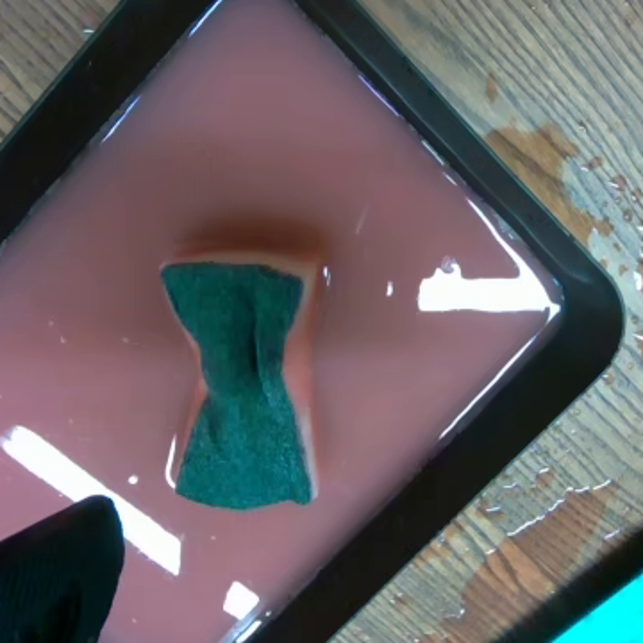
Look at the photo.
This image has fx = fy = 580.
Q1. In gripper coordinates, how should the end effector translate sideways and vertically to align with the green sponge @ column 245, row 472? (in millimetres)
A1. left 55; down 66

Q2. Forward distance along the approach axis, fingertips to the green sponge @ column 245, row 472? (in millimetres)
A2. 90

